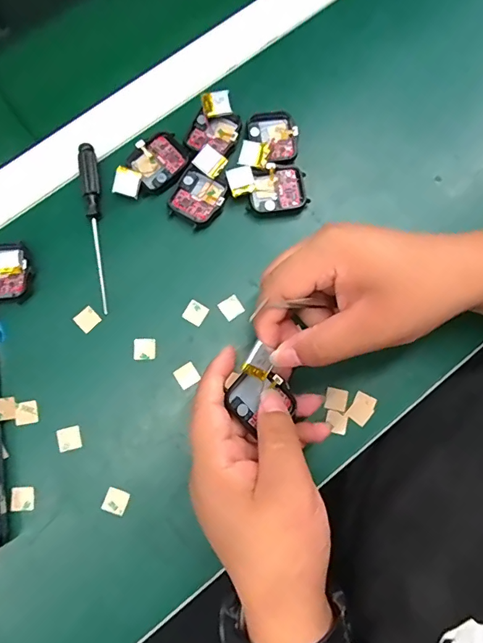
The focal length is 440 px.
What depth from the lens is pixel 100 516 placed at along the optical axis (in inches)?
11.99

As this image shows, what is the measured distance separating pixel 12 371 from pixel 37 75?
25.1cm

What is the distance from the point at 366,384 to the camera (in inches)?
12.84

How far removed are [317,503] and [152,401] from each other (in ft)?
0.448

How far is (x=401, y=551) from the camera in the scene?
0.268 m

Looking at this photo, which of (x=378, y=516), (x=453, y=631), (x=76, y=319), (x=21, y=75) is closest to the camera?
(x=453, y=631)

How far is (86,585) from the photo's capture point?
0.296m

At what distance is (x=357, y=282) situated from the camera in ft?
0.809

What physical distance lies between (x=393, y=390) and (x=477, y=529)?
0.353 ft

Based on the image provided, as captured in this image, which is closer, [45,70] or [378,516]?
[378,516]

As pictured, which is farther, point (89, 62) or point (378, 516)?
point (89, 62)

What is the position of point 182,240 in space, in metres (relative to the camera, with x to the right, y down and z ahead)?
(-0.046, -0.062, 0.342)

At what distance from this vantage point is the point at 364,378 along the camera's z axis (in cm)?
32.7

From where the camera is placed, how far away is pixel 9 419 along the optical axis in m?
0.310

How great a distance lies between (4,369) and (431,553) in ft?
0.988

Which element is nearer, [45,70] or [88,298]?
[88,298]

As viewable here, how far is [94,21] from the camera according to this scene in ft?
1.221

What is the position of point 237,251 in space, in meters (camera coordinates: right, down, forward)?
(-0.003, -0.054, 0.344)

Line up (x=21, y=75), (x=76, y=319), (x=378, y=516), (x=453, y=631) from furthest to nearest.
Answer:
(x=21, y=75), (x=76, y=319), (x=378, y=516), (x=453, y=631)

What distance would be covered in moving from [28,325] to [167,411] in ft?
0.395

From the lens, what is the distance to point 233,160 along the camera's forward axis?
34.2 centimetres

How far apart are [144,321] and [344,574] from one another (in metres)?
0.222

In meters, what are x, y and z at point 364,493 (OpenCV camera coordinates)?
(0.087, 0.123, 0.315)
